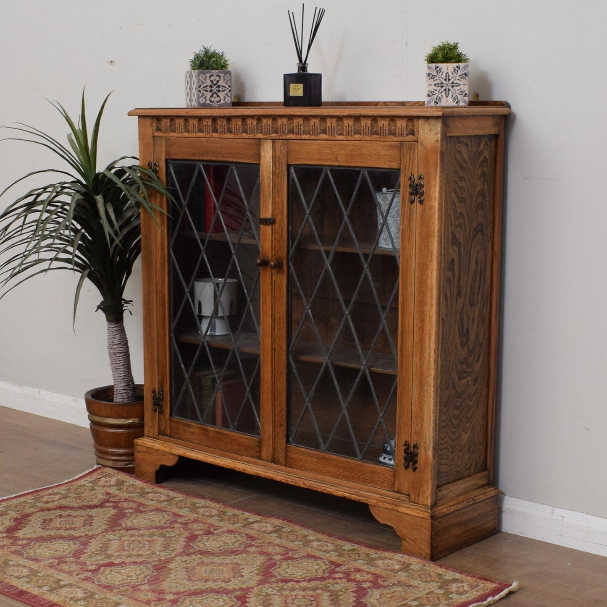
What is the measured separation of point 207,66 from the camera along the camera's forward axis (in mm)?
3186

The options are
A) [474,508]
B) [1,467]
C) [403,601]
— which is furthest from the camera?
[1,467]

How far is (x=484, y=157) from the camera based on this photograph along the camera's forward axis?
106 inches

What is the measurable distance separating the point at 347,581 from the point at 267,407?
2.25 feet

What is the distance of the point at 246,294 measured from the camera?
297cm

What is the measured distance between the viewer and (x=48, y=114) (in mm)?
4090

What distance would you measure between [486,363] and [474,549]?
0.56 metres

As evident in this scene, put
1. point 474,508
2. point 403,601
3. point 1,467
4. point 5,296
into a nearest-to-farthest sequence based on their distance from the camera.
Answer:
point 403,601 < point 474,508 < point 1,467 < point 5,296

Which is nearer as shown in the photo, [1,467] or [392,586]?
[392,586]

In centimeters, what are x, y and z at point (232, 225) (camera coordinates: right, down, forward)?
(-23, -26, 297)

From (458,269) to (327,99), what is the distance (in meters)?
0.92

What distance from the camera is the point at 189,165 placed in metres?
3.06

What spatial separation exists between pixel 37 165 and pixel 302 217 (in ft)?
6.20

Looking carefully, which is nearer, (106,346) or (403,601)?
(403,601)

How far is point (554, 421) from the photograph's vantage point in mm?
2773

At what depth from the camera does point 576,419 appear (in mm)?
2727

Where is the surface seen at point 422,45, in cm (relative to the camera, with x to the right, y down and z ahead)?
(38, -83, 292)

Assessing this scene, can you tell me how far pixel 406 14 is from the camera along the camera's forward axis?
2939 mm

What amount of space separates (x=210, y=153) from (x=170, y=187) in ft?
0.77

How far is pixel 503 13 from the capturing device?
2727 millimetres

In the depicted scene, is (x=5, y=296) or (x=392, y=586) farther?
(x=5, y=296)

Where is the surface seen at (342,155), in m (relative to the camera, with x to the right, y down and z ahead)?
(0.11, -0.43, 2.66)

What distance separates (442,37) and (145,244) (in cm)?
124
